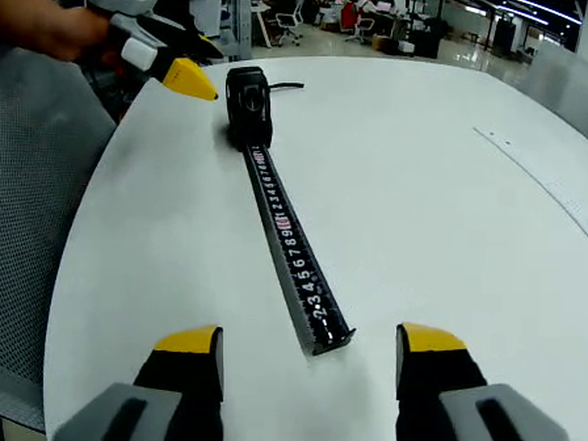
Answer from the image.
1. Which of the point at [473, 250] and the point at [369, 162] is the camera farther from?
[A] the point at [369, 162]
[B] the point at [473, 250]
[A] the point at [369, 162]
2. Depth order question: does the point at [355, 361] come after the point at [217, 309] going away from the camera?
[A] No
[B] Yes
[A] No
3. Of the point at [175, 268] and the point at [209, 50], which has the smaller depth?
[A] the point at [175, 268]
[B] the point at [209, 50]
[A] the point at [175, 268]
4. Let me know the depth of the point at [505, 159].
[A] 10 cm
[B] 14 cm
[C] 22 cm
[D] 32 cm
[D] 32 cm
